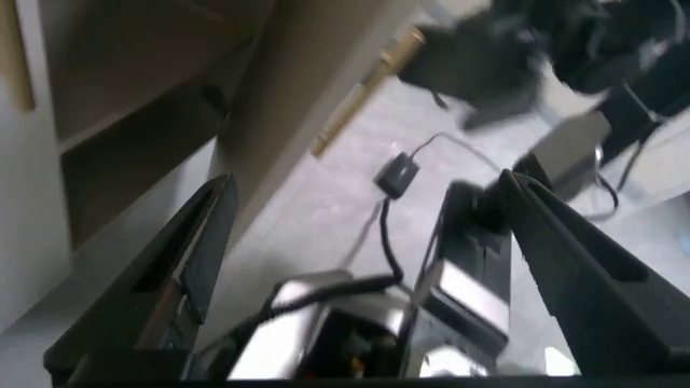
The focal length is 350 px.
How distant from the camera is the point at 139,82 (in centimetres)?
44.8

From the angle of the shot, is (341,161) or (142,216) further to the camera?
(341,161)

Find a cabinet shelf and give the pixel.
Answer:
[116, 115]

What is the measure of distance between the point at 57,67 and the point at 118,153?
0.27 meters

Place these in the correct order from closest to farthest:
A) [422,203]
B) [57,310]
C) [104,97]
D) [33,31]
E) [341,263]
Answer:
1. [33,31]
2. [104,97]
3. [57,310]
4. [341,263]
5. [422,203]

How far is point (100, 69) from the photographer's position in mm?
426

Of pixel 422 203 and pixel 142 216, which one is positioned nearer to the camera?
pixel 142 216

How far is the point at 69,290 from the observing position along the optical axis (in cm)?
61.0

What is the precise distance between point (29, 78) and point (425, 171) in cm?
126.5

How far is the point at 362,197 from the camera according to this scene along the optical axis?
3.672 feet

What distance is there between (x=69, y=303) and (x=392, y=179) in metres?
0.90

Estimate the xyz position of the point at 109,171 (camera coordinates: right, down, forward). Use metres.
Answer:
(-0.425, -0.047, 0.633)

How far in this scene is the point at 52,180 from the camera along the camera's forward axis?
1.062 ft

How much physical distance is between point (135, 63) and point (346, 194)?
70.7cm

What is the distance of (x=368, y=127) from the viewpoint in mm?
1290

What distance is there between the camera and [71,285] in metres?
0.62

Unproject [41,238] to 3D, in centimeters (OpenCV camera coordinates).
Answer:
(-32.6, 4.4, 37.6)

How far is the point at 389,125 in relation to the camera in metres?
1.38
